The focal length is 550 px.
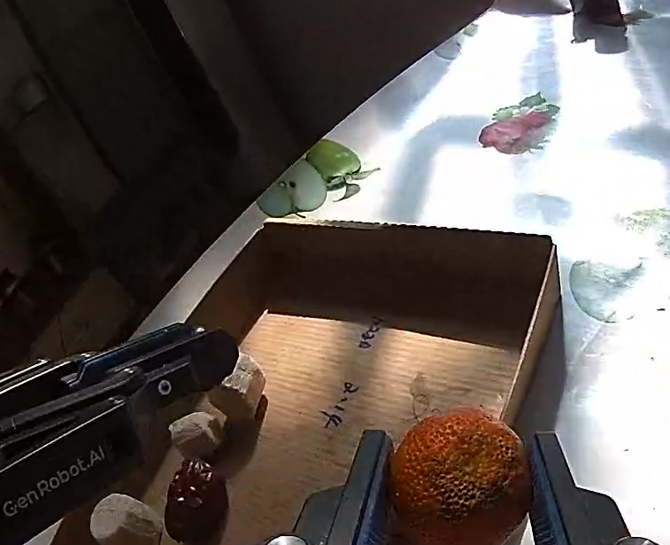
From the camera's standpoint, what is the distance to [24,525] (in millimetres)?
105

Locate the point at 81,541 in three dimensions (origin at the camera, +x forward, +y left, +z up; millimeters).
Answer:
(262, 154, -147)

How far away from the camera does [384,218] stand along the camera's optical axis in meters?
0.39

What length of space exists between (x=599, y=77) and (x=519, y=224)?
201 mm

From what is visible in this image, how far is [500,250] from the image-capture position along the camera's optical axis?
268 millimetres

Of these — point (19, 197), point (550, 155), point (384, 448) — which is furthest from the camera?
point (19, 197)

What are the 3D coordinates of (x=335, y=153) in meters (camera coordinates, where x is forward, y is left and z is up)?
(0.446, 0.001, 0.098)

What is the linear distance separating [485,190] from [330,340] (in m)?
0.15

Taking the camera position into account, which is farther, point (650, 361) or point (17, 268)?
point (17, 268)

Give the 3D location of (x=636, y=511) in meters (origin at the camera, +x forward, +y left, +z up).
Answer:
(0.173, -0.114, -0.094)

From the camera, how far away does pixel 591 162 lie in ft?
1.09

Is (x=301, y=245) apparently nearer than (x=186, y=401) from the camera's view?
No

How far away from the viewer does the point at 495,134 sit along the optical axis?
1.332ft

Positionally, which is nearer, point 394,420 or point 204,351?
point 204,351

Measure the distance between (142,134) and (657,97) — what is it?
1858mm

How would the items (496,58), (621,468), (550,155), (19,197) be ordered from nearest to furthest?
(621,468)
(550,155)
(496,58)
(19,197)

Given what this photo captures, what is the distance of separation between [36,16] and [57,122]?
1.301 ft

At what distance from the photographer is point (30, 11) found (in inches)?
59.59

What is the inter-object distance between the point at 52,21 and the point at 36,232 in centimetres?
74.1

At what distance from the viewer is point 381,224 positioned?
1.012ft

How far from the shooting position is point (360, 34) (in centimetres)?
168.6

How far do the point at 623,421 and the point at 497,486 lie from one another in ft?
0.47

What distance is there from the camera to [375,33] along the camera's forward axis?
1.65 metres
